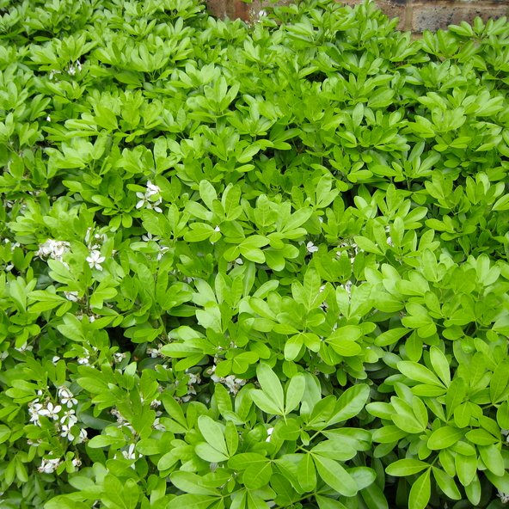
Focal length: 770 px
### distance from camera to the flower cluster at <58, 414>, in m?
about 0.918 metres

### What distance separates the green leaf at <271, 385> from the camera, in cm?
about 81.9 centimetres

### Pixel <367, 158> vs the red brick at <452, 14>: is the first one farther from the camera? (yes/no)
no

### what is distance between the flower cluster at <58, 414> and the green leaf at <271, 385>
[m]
about 0.275 metres

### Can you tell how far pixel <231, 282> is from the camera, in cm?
about 92.4 centimetres

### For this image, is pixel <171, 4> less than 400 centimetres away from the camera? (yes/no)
yes

